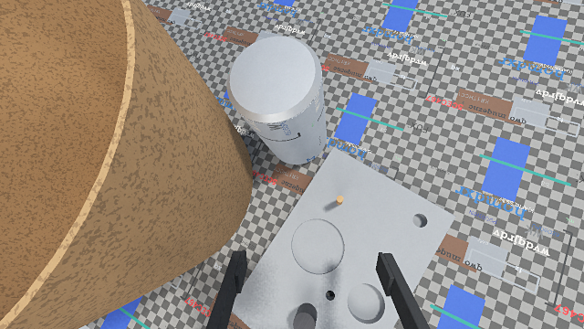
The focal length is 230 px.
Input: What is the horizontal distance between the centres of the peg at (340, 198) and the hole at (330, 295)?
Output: 0.086 m
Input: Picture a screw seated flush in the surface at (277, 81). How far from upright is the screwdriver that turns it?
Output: 0°
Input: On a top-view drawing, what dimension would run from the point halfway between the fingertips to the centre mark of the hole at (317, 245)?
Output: 0.002 m
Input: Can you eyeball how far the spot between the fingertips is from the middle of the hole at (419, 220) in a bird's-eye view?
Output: 0.097 m
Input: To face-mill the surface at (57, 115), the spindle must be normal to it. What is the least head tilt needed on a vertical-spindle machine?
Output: 83°
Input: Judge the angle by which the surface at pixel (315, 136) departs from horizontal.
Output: 90°
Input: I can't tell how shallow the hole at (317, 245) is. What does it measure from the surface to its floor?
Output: 0.004 m
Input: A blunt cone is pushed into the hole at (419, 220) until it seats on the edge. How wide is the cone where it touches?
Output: 0.013 m
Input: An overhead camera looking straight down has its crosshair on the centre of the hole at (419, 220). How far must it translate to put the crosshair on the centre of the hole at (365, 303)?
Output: 0.090 m
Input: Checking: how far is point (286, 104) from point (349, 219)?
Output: 0.137 m
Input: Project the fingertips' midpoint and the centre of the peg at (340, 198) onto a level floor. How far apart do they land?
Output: 0.047 m
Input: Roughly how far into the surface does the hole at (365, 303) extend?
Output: 0.009 m
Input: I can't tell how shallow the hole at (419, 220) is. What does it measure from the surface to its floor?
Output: 0.009 m
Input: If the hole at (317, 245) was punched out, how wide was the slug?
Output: 0.052 m
